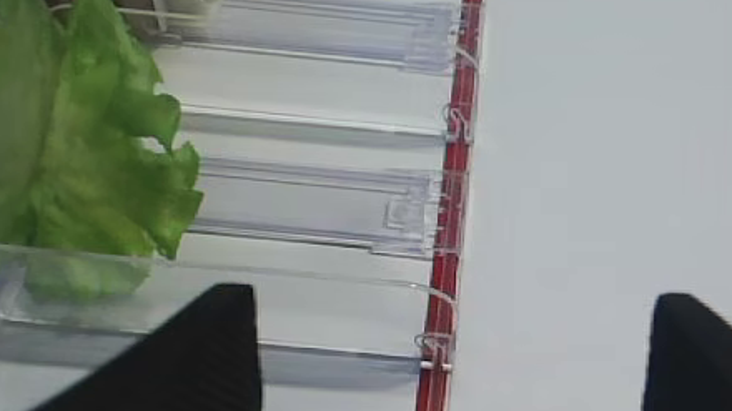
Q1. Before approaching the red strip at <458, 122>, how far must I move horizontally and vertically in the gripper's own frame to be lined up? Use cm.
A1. 0.1 centimetres to the left; 4.9 centimetres down

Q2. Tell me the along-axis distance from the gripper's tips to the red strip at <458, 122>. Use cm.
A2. approximately 24.1 centimetres

